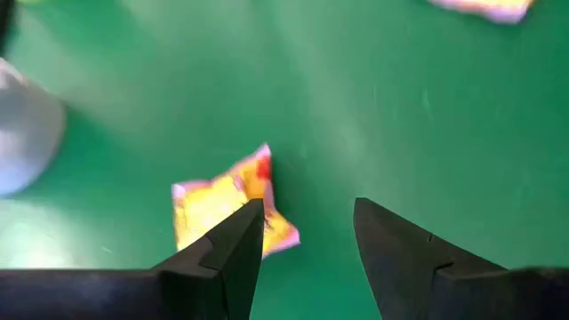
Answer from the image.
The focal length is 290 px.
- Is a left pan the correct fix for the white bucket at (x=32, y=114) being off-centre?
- Yes.
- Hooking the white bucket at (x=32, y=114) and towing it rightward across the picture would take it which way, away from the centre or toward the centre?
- Toward the centre.
